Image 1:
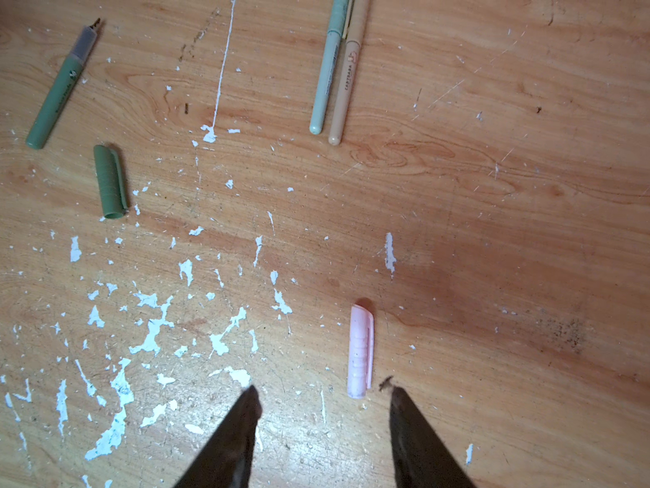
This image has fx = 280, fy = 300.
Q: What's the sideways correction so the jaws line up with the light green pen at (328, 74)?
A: right 0.7 cm
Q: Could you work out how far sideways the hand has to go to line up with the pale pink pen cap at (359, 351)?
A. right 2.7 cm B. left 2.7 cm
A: A
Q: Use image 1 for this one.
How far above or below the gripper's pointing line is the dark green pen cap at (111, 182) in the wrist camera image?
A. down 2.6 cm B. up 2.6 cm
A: B
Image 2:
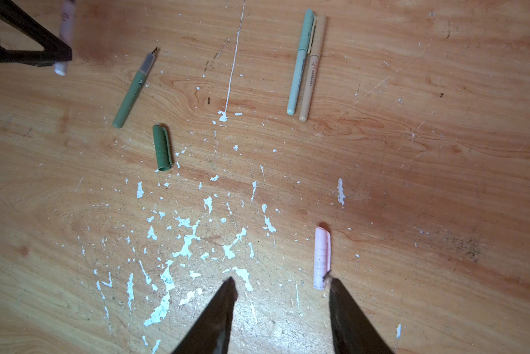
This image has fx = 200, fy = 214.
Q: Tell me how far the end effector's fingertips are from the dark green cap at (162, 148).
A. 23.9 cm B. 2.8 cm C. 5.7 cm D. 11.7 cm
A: A
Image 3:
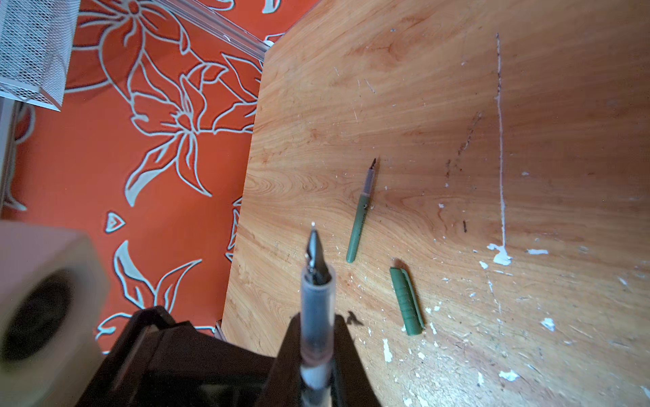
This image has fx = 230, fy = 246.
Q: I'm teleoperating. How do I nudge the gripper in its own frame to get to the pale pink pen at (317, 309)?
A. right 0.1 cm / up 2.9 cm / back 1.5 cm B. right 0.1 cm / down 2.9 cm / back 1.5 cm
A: A
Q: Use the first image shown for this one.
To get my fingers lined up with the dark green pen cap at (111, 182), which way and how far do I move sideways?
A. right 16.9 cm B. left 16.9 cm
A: B
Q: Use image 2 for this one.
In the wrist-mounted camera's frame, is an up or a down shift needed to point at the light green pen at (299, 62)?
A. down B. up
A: B
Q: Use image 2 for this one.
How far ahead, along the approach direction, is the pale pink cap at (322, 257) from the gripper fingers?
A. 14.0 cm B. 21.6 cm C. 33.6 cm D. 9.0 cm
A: D
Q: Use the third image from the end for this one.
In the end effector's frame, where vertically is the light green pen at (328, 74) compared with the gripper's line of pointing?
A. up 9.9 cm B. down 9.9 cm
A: A
